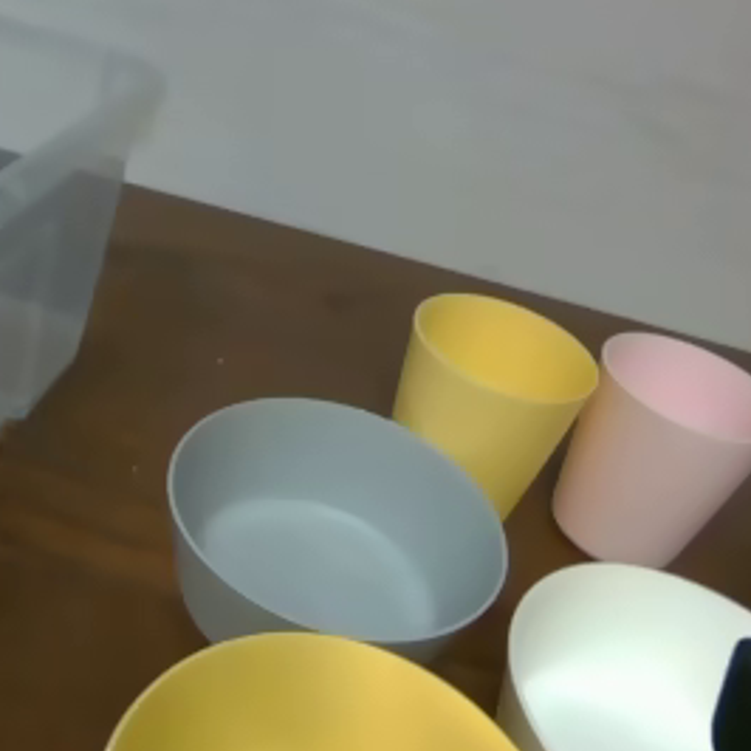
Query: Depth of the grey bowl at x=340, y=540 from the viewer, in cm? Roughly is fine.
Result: Approximately 36 centimetres.
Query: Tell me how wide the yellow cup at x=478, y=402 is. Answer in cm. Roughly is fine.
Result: Just about 7 centimetres.
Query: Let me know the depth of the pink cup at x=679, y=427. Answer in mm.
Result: Roughly 342 millimetres.
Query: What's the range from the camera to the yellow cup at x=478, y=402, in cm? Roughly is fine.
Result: 34 centimetres.
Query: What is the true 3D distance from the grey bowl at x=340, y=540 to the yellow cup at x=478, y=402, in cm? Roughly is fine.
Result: About 8 centimetres.
